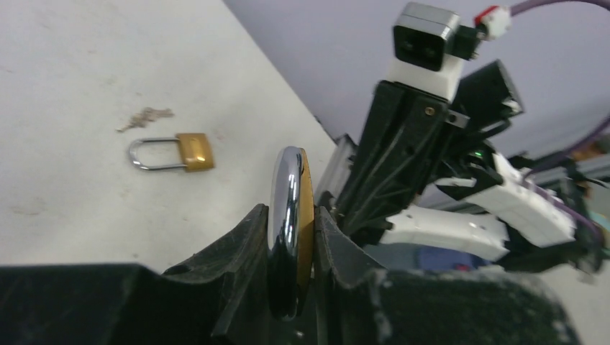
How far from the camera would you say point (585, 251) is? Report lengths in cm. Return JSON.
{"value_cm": 41.8}
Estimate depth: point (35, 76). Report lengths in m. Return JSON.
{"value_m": 0.346}
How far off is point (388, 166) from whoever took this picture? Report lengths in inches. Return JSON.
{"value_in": 9.3}
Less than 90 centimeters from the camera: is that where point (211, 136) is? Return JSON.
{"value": true}
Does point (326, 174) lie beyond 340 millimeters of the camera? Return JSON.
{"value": true}
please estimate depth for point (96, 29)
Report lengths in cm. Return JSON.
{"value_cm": 41.6}
